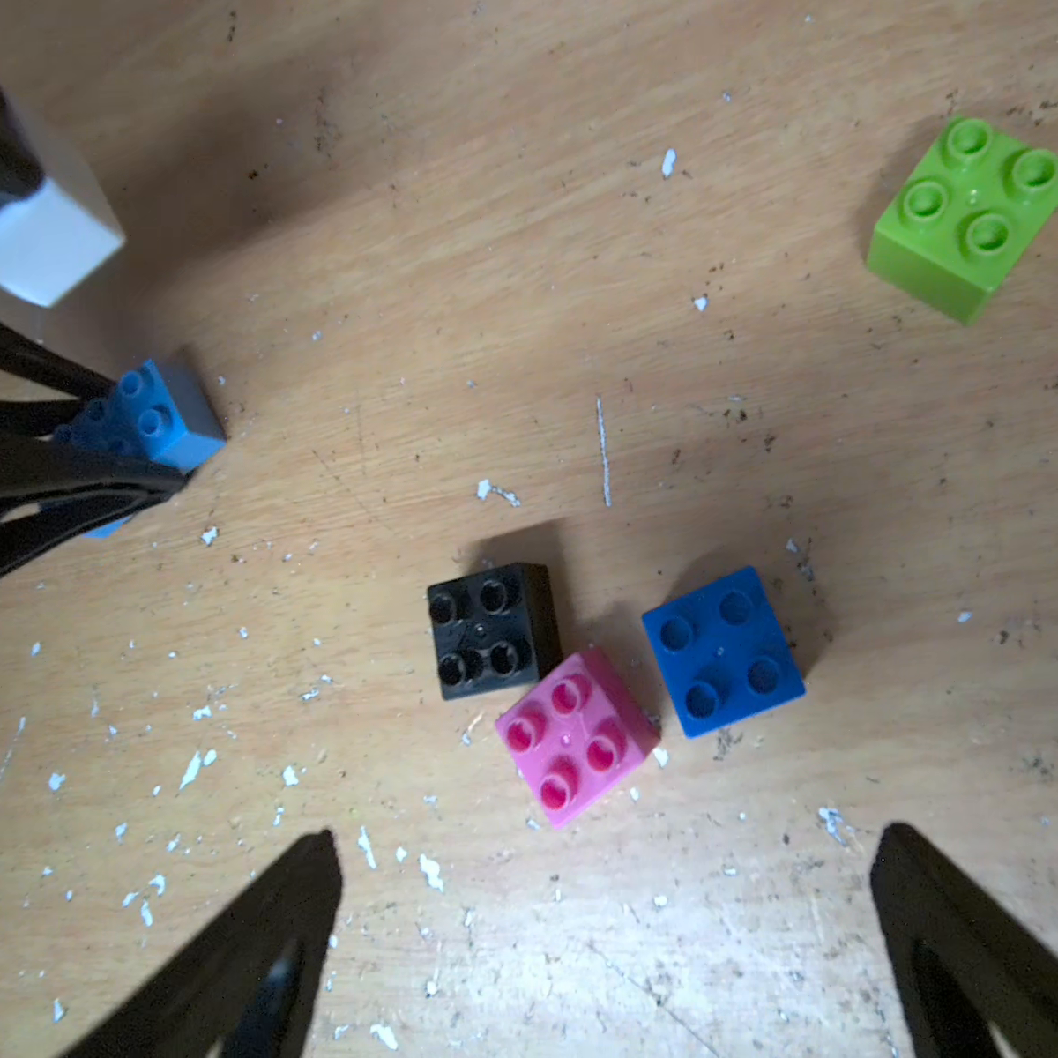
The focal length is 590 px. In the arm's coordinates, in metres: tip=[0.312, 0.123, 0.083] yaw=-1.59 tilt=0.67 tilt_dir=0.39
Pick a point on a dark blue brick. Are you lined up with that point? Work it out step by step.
Dark blue brick: at (723, 652)
Spot straight below the gripper: (673, 758)
Offset right in the picture ≈ 0.016 m
Offset up in the picture ≈ 0.028 m
Picture right, in the arm's axes = (cos(yaw), sin(yaw)) = (cos(-1.59), sin(-1.59)) = (-0.019, -1.000)
Picture up, in the arm's axes = (-sin(yaw), cos(yaw)) = (1.000, -0.019)
Move = offset right * picture right + offset up * picture up = 0.016 * (-0.019, -1.000) + 0.028 * (1.000, -0.019) = (0.028, -0.017) m
Target = tip + move = (0.312, 0.123) + (0.028, -0.017) = (0.340, 0.106) m
Length of the move = sqrt(0.028^2 + (-0.017)^2) = 0.033 m
Lined up (within 0.02 m)? 0.033 >= 0.02, so no
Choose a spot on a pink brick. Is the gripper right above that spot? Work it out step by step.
Pink brick: at (574, 738)
Spot straight below the gripper: (673, 758)
Offset right in the picture ≈ -0.023 m
Offset up in the picture ≈ 0.007 m
Picture right, in the arm's axes = (cos(yaw), sin(yaw)) = (cos(-1.59), sin(-1.59)) = (-0.019, -1.000)
Picture up, in the arm's axes = (-sin(yaw), cos(yaw)) = (1.000, -0.019)
Move = offset right * picture right + offset up * picture up = -0.023 * (-0.019, -1.000) + 0.007 * (1.000, -0.019) = (0.007, 0.023) m
Target = tip + move = (0.312, 0.123) + (0.007, 0.023) = (0.319, 0.146) m
Length of the move = sqrt(0.007^2 + 0.023^2) = 0.024 m
Lined up (within 0.02 m)? 0.024 >= 0.02, so no
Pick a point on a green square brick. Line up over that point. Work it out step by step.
Green square brick: at (972, 214)
Spot straight below the gripper: (673, 758)
Offset right in the picture ≈ 0.077 m
Offset up in the picture ≈ 0.124 m
Picture right, in the arm's axes = (cos(yaw), sin(yaw)) = (cos(-1.59), sin(-1.59)) = (-0.019, -1.000)
Picture up, in the arm's axes = (-sin(yaw), cos(yaw)) = (1.000, -0.019)
Move = offset right * picture right + offset up * picture up = 0.077 * (-0.019, -1.000) + 0.124 * (1.000, -0.019) = (0.123, -0.079) m
Target = tip + move = (0.312, 0.123) + (0.123, -0.079) = (0.435, 0.044) m
Length of the move = sqrt(0.123^2 + (-0.079)^2) = 0.146 m
Lined up already (within 0.02 m)? 0.146 >= 0.02, so no
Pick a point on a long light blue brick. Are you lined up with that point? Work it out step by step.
Long light blue brick: at (165, 416)
Spot straight below the gripper: (673, 758)
Offset right in the picture ≈ -0.180 m
Offset up in the picture ≈ 0.103 m
Picture right, in the arm's axes = (cos(yaw), sin(yaw)) = (cos(-1.59), sin(-1.59)) = (-0.019, -1.000)
Picture up, in the arm's axes = (-sin(yaw), cos(yaw)) = (1.000, -0.019)
Move = offset right * picture right + offset up * picture up = -0.180 * (-0.019, -1.000) + 0.103 * (1.000, -0.019) = (0.106, 0.178) m
Target = tip + move = (0.312, 0.123) + (0.106, 0.178) = (0.418, 0.301) m
Length of the move = sqrt(0.106^2 + 0.178^2) = 0.207 m
Lined up (within 0.02 m)? 0.207 >= 0.02, so no
